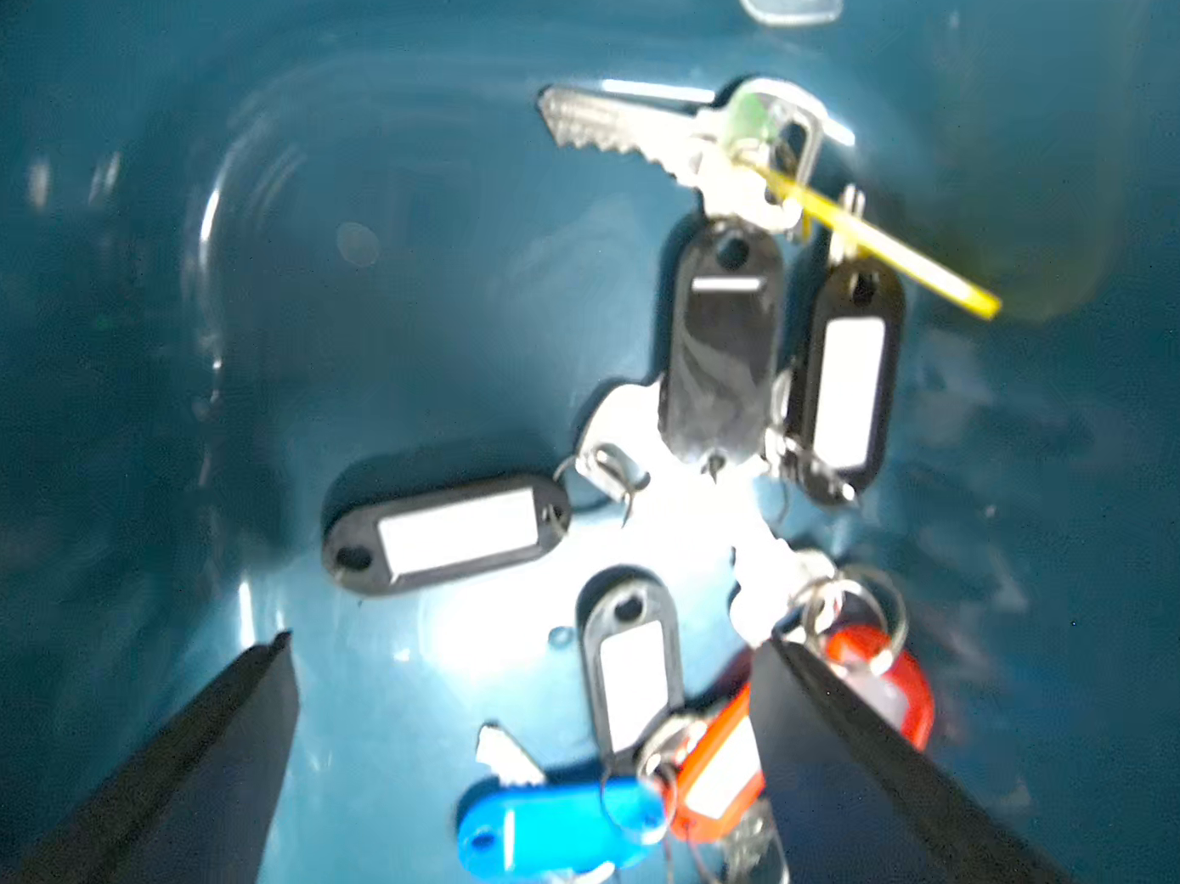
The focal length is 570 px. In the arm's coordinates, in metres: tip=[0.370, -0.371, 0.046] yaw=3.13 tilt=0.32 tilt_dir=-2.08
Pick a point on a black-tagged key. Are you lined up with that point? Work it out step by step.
Black-tagged key: at (472, 529)
Spot straight below the gripper: (491, 589)
Offset right in the picture ~ -0.004 m
Offset up in the picture ~ 0.015 m
Picture right, in the arm's axes = (cos(yaw), sin(yaw)) = (cos(3.13), sin(3.13)) = (-1.000, 0.012)
Picture up, in the arm's axes = (-sin(yaw), cos(yaw)) = (-0.012, -1.000)
Move = offset right * picture right + offset up * picture up = -0.004 * (-1.000, 0.012) + 0.015 * (-0.012, -1.000) = (0.004, -0.015) m
Target = tip + move = (0.370, -0.371) + (0.004, -0.015) = (0.374, -0.386) m
Distance to move = sqrt(0.004**2 + (-0.015)**2) = 0.016 m
Lined up (within 0.02 m)? 0.016 < 0.02, so yes
